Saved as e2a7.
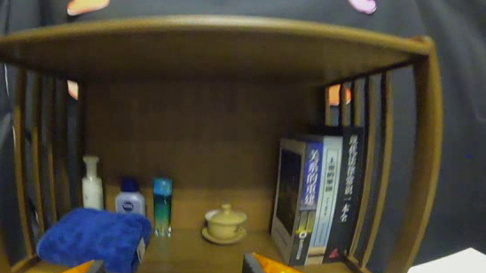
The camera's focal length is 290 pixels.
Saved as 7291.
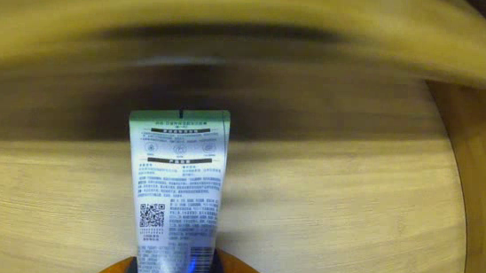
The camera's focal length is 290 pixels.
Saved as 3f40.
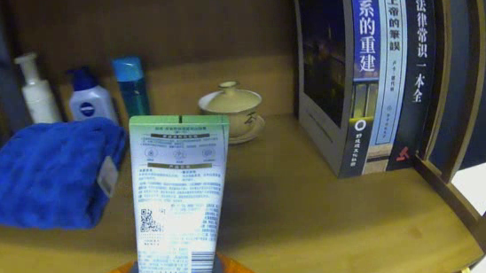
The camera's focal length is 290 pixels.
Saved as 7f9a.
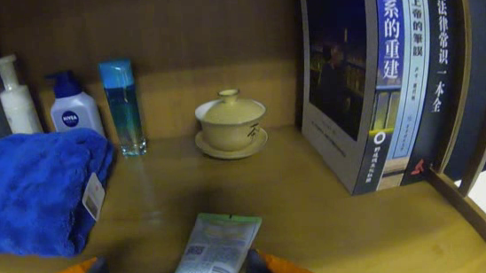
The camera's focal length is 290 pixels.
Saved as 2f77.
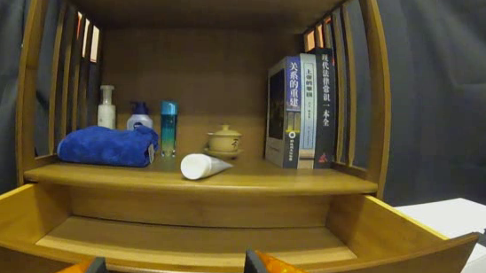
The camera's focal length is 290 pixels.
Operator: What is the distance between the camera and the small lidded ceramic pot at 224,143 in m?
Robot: Approximately 0.646 m.
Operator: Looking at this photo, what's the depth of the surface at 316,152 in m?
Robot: I'd estimate 0.573 m.
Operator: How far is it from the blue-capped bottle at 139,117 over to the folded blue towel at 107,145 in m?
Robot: I get 0.202 m.
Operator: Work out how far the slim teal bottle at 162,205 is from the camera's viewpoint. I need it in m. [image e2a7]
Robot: 0.570 m from the camera.
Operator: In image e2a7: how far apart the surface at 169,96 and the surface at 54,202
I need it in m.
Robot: Just about 0.350 m.
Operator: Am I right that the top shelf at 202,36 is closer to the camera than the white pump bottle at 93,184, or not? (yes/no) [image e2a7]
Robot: yes
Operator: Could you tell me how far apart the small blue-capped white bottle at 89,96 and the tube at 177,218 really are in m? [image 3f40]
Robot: That's roughly 0.326 m.
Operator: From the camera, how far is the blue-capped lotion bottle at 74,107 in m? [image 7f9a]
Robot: About 0.314 m from the camera.
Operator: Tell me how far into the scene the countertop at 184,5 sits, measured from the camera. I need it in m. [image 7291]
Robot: It's about 0.117 m away.
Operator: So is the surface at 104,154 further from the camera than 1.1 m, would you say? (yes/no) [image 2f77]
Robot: no
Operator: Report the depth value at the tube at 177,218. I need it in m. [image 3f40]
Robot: Roughly 0.111 m.
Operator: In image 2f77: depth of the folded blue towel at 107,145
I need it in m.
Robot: 0.463 m or so.
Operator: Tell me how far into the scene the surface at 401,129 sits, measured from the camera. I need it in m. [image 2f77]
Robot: About 1.215 m.
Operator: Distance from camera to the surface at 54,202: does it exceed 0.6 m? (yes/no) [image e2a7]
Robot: no
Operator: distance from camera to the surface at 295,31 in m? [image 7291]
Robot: Estimated at 0.116 m.
